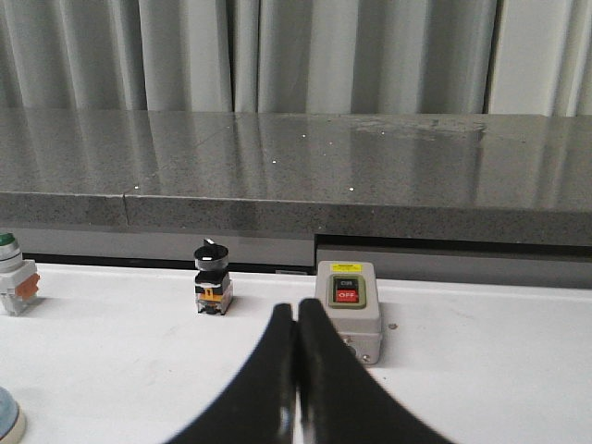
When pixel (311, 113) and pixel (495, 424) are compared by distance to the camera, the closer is pixel (495, 424).
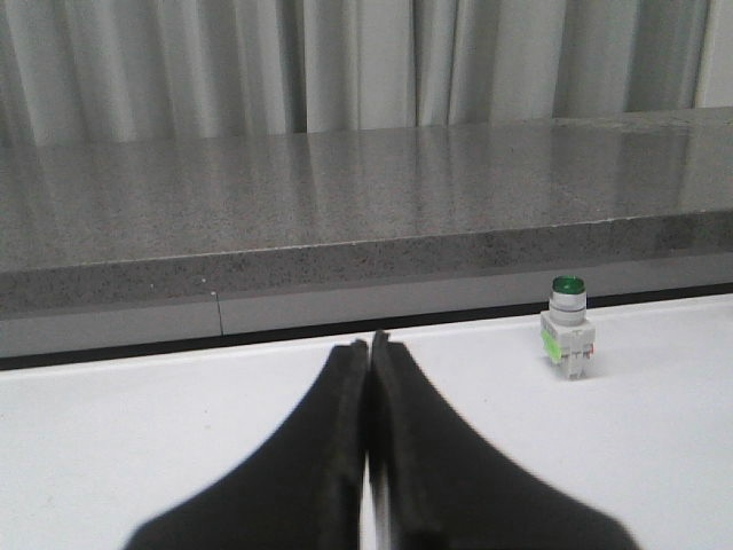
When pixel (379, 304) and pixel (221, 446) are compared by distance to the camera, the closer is pixel (221, 446).
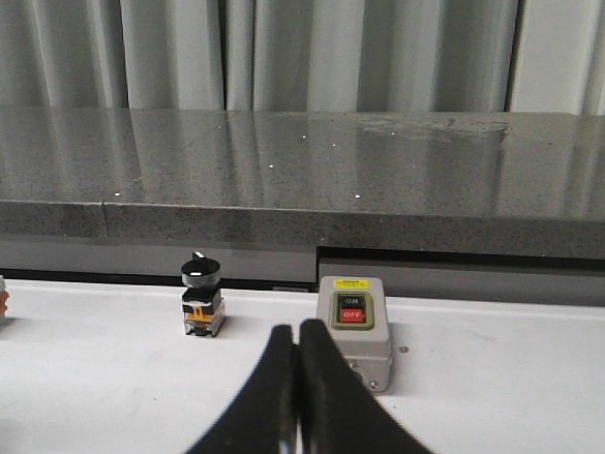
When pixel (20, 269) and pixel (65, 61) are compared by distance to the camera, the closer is pixel (20, 269).
